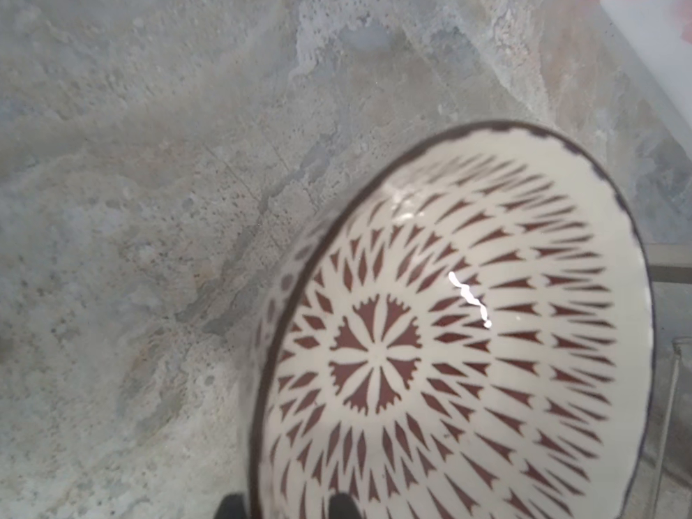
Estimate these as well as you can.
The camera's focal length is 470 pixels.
Depth to the spot at (174, 84), please. [cm] Tell me briefly.
Answer:
Roughly 12.2 cm from the viewpoint.
Depth to the spot at (97, 289), please. [cm] Tell me briefly.
Answer:
Roughly 11.2 cm from the viewpoint.
Depth to the spot at (501, 447), please. [cm] Tell me briefly.
Answer:
Roughly 13.4 cm from the viewpoint.
Depth to the spot at (250, 172), please. [cm] Tell me briefly.
Answer:
Roughly 13.5 cm from the viewpoint.
Depth to the spot at (197, 510), please. [cm] Tell me briefly.
Answer:
Roughly 12.8 cm from the viewpoint.
Depth to the spot at (326, 74), please. [cm] Tell me briefly.
Answer:
Roughly 14.9 cm from the viewpoint.
Guess how far the spot at (434, 434) is from the lens. [cm] Tell me briefly.
Answer:
Around 13.8 cm.
